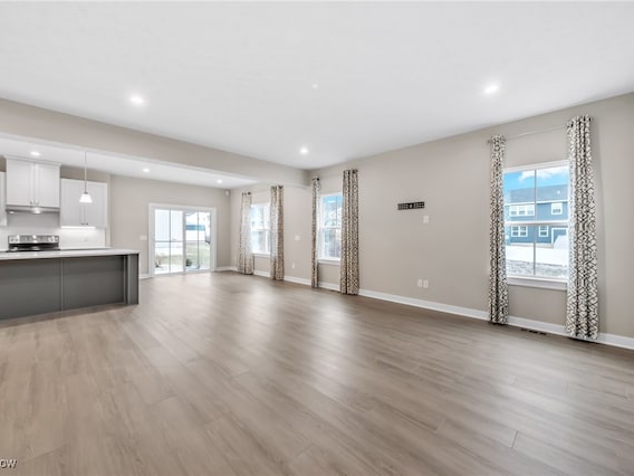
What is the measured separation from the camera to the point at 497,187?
4.15 meters

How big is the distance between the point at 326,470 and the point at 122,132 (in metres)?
4.90

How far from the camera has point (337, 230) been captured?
672 cm

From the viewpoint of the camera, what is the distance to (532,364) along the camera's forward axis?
2852mm

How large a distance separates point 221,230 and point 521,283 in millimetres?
8607

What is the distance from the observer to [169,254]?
8578 mm

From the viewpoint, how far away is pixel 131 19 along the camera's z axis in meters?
2.08

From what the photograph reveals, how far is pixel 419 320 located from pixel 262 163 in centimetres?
438

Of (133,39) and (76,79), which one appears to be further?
(76,79)

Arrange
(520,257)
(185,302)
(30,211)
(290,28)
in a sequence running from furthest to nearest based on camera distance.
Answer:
(30,211), (185,302), (520,257), (290,28)

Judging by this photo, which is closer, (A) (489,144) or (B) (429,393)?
(B) (429,393)

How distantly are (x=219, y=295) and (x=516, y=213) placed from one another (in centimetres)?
547

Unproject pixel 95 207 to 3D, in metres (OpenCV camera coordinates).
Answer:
(-5.62, -0.78, 6.89)

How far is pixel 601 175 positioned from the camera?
3.45m

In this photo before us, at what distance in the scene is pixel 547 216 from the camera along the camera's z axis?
152 inches

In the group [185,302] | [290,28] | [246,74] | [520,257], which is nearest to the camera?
[290,28]

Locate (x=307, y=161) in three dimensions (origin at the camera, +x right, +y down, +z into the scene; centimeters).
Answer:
(-23, -172, 625)

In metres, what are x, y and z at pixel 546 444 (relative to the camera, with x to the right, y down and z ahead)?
(1.43, 1.29, 1.76)

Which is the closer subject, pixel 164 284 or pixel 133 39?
pixel 133 39

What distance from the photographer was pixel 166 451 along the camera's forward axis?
5.27ft

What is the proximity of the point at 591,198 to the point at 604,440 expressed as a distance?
285 centimetres

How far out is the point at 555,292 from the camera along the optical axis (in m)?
3.78

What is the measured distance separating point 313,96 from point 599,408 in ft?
12.7
